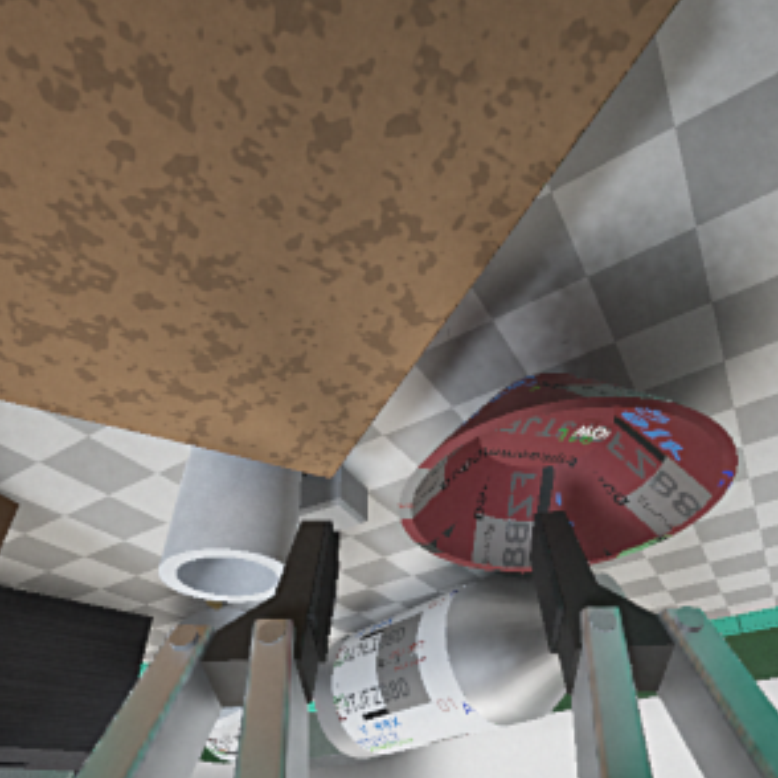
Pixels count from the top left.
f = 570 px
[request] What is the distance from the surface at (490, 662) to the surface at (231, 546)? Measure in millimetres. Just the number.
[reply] 123
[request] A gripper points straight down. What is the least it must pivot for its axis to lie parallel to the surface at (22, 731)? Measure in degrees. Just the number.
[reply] 0
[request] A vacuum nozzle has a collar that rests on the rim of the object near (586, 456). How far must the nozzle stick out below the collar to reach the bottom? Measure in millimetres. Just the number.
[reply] 24
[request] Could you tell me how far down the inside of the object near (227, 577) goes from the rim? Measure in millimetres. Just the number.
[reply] 39
